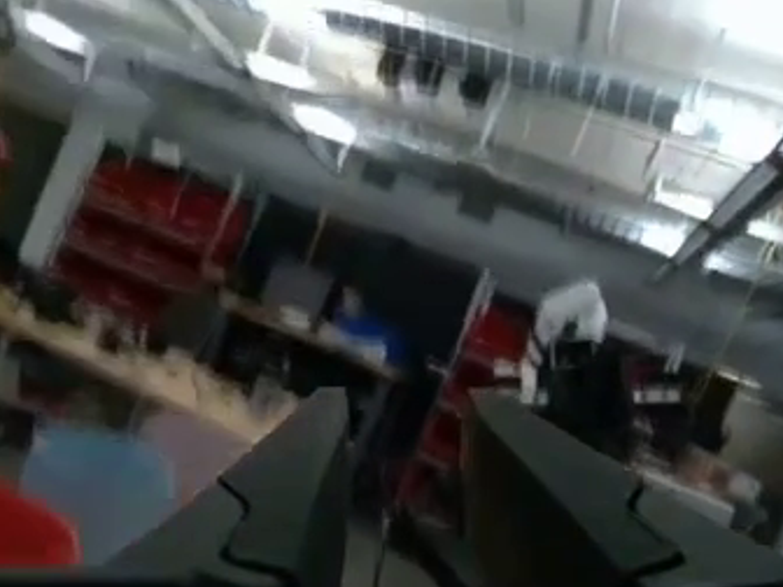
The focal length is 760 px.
How much up or down, in tool terms, separates the jaws' aim from the light blue cup (m)?
down: 0.164
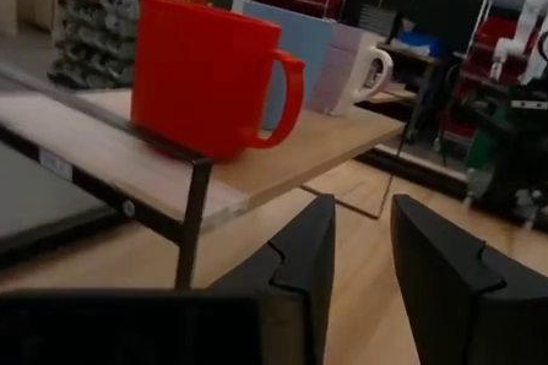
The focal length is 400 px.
How much up or down, in tool terms, separates the jaws' aim from the light blue cup (m)?
up: 0.027
